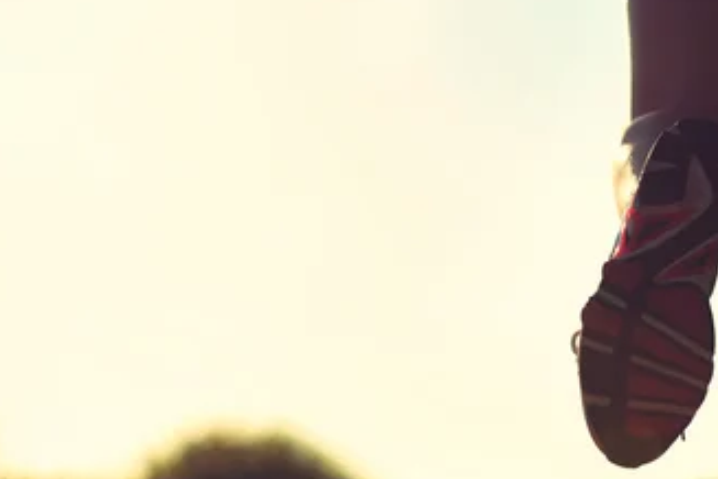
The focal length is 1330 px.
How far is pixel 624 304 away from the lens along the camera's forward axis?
5.35 ft

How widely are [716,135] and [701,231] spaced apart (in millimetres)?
138

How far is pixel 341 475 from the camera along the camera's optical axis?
1011 cm

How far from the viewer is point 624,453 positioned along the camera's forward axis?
1648 millimetres

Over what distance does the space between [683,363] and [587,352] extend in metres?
0.12

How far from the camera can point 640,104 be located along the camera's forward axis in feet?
6.43

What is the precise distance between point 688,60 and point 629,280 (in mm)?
439

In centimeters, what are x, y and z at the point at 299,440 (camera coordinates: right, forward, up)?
(-45, 1004, -151)

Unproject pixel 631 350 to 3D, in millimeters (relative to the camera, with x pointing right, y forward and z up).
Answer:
(332, 1608, -135)

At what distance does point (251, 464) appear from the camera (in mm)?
9725

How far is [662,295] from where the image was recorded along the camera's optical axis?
5.38 ft

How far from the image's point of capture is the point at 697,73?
6.29 ft

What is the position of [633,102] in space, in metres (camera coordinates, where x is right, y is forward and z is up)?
(0.41, 1.98, 0.21)

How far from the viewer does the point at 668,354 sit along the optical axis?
5.32ft

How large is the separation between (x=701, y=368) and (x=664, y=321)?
8 centimetres

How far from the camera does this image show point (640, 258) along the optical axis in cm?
166

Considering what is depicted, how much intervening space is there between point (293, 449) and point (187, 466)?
0.80 m

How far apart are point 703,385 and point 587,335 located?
0.16 m
